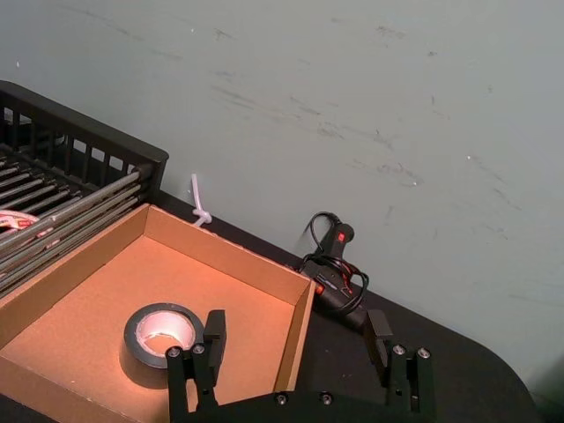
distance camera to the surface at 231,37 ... 388 mm.
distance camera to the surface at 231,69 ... 401 mm.
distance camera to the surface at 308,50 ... 375 mm.
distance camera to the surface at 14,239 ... 216 mm.
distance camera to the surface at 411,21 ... 345 mm.
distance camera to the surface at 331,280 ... 381 mm.
